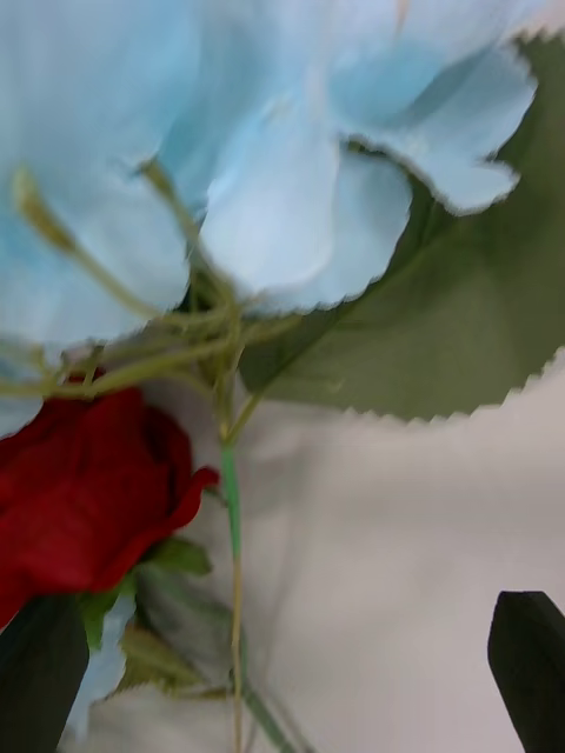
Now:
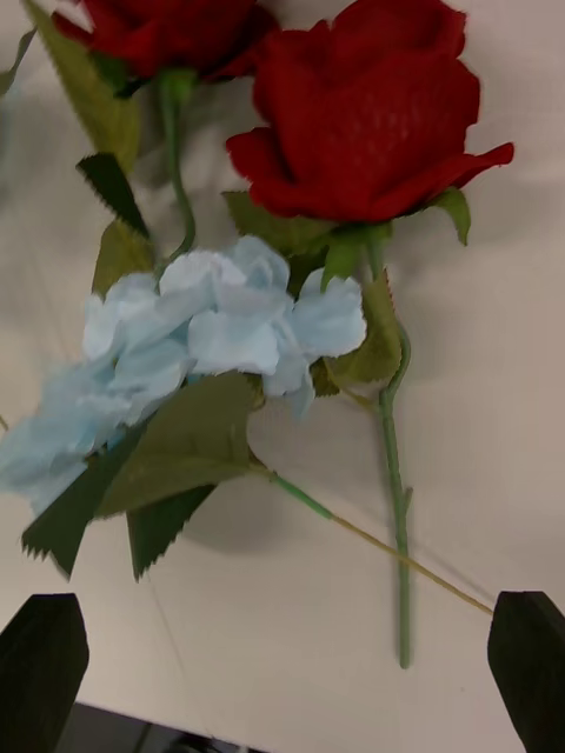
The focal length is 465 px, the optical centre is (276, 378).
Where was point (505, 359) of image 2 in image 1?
[329, 614]
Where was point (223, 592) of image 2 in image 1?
out of view
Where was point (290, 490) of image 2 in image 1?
out of view
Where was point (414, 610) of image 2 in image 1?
out of view
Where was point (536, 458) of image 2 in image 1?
[409, 698]
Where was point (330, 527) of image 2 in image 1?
out of view
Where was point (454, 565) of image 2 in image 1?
out of view
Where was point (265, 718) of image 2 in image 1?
out of view
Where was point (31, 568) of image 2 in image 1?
out of view
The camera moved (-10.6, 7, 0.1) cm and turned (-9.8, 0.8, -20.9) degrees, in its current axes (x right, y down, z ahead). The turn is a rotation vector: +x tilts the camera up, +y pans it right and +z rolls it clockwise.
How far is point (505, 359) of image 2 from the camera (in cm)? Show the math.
Match in image 1: (329, 614)
Lens distortion: small
With the camera's turn undone = (329, 614) rotated by (9.8, -0.8, 20.9) degrees = (251, 524)
Shift in x = 251 − 505 = -254 px
Pixels from centre = 251 − 276 = -25 px
Depth = (focal length × move right − pixels from centre × move ahead) / shift = (465 × (-10.6) − (-25) × 0.1) / (-254) = (-4929 − (-2.5)) / (-254) = -4926.5 / (-254) = 19.4 cm
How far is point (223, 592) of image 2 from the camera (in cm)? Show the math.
Match in image 1: out of view, so can't triangulate
Depth ≈ 30.6 cm
